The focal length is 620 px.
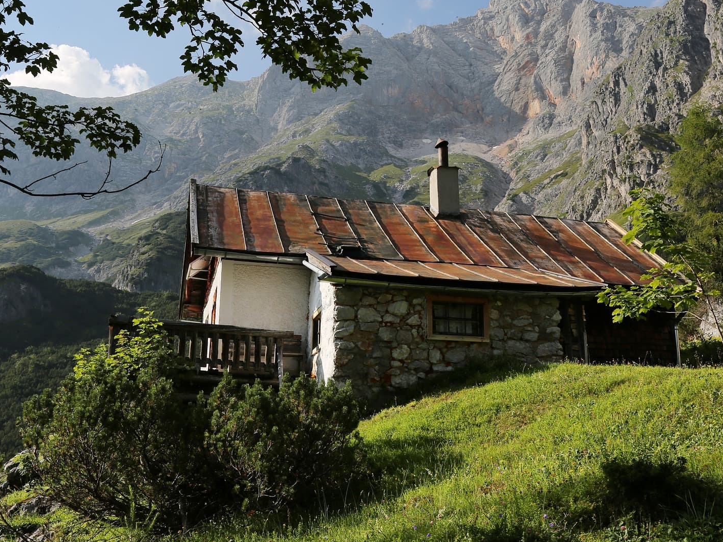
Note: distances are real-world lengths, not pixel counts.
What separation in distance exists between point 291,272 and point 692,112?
122ft

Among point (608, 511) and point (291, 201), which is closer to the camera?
point (608, 511)

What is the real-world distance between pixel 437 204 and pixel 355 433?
12776 millimetres

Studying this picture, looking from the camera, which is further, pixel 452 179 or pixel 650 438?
pixel 452 179

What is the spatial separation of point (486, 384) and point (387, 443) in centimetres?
323

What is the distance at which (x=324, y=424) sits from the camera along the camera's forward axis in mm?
6995

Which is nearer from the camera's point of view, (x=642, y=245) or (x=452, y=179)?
(x=642, y=245)

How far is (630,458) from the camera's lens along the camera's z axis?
19.6ft

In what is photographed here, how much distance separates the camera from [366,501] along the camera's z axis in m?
6.61

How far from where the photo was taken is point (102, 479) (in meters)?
6.44

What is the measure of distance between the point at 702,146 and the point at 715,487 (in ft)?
134

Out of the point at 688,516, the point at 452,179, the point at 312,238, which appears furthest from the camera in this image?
the point at 452,179

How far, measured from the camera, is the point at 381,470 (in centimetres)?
758

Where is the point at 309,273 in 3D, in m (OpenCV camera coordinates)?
(-1.30, 0.05, 15.23)

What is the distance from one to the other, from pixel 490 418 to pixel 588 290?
549 cm

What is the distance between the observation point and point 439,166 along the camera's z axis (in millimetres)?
19378

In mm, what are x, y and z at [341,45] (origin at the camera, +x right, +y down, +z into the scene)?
(-203, -2254, 6110)

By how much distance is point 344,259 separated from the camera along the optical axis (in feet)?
45.7

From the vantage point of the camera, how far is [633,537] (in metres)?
4.92

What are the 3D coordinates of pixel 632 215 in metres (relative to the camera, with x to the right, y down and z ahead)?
(3.31, -0.68, 7.57)

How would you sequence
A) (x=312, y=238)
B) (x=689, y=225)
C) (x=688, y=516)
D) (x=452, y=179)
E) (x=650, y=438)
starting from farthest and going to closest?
1. (x=689, y=225)
2. (x=452, y=179)
3. (x=312, y=238)
4. (x=650, y=438)
5. (x=688, y=516)

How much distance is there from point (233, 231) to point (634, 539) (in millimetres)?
12233

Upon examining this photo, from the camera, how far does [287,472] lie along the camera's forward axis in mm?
6562
